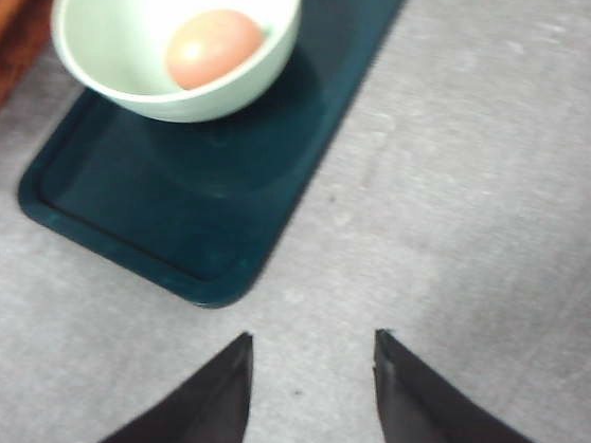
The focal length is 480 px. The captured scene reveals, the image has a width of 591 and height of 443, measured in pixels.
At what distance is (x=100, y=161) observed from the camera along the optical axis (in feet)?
0.992

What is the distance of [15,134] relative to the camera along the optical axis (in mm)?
324

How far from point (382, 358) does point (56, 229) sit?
0.240 metres

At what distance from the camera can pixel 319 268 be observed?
0.854ft

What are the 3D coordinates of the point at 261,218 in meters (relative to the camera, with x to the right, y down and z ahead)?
(-0.019, -0.002, 0.270)

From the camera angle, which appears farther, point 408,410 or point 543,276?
point 543,276

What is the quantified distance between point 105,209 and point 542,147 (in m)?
0.253

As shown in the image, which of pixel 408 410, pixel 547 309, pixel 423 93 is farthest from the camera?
pixel 423 93

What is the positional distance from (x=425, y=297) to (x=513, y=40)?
168 millimetres

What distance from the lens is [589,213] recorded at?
0.807 feet

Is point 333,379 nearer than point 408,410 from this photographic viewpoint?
No

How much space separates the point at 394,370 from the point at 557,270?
17.9cm

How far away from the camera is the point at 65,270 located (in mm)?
284

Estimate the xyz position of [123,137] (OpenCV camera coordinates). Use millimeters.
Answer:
(-108, -52, 306)

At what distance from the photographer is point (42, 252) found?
29.1 centimetres

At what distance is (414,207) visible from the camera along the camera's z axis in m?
0.263

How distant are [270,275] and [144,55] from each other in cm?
15.9

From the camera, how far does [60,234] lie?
11.21 inches

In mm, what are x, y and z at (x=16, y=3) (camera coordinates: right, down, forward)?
(-158, -124, 281)

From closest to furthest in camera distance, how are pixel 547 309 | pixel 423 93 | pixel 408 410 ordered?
pixel 408 410
pixel 547 309
pixel 423 93

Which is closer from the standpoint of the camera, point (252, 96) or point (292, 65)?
point (252, 96)

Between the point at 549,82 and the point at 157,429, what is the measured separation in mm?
283

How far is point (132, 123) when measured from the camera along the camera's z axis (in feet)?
1.016
